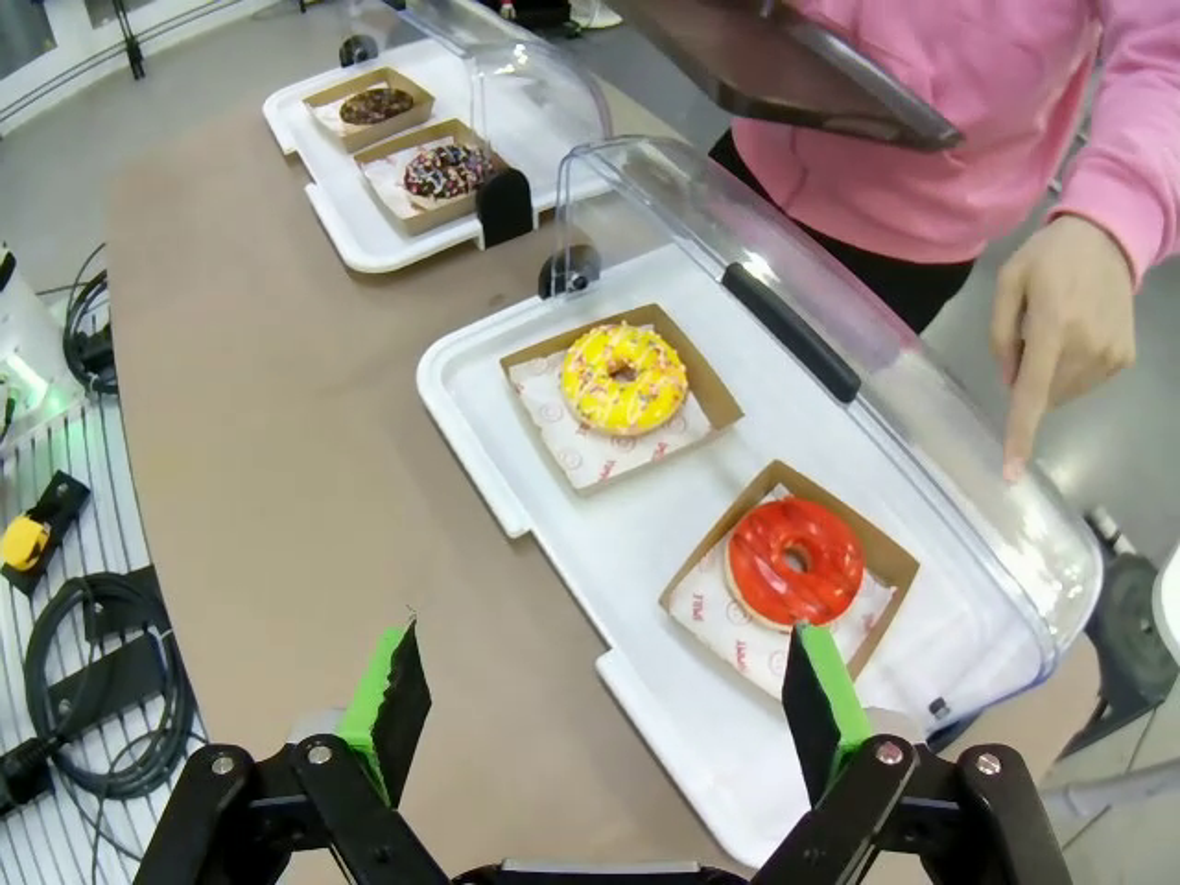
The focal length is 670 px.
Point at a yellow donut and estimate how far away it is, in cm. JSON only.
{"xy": [624, 378], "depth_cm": 52.8}
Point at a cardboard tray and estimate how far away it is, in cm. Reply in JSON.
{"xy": [358, 137], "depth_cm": 67.9}
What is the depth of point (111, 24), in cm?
246.0
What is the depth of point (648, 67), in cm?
253.0
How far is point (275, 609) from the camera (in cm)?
42.5
